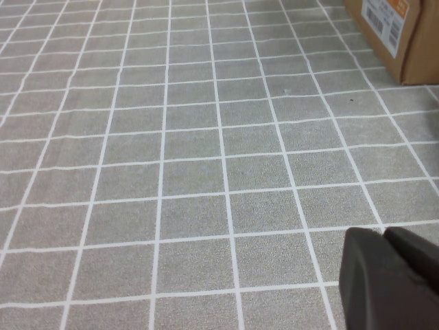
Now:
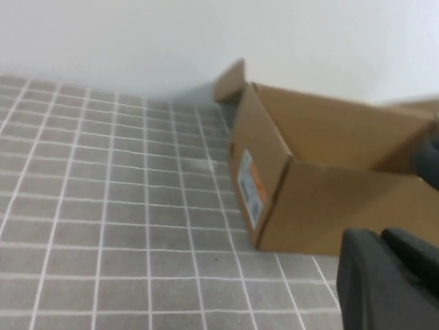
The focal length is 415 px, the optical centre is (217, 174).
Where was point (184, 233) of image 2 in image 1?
[308, 79]
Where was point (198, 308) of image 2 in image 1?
[340, 145]
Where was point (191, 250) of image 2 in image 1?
[319, 94]
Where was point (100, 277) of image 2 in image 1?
[222, 127]
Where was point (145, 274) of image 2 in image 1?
[271, 120]
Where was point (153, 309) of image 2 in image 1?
[287, 150]
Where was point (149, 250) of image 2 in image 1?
[270, 98]
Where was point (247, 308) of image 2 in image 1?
[401, 141]
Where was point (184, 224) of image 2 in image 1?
[306, 70]
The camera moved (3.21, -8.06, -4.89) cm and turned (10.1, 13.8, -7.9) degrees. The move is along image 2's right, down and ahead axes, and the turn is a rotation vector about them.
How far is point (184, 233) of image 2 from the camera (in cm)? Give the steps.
Same point in image 1: (308, 79)
Lens distortion: small
With the camera's turn undone = (308, 79) rotated by (-10.1, -13.8, 7.9) degrees = (212, 161)
Disparity in y = 161 - 233 = -72 px
Pixels from centre = 161 - 174 = -13 px
Depth = (focal length * move down - pixels from centre * move ahead) / disparity = (415 * (-8.06) - (-13) * (-4.89)) / (-72) = (-3344.9 - 63.57) / (-72) = -3408.47 / (-72) = 47.3 cm
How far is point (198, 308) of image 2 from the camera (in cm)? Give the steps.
Same point in image 1: (340, 145)
Lens distortion: small
With the camera's turn undone = (340, 145) rotated by (-10.1, -13.8, 7.9) degrees = (235, 228)
Disparity in y = 228 - 308 = -80 px
Pixels from centre = 228 - 174 = 54 px
Depth = (focal length * move down - pixels from centre * move ahead) / disparity = (415 * (-8.06) - 54 * (-4.89)) / (-80) = (-3344.9 - (-264.06)) / (-80) = -3080.84 / (-80) = 38.5 cm
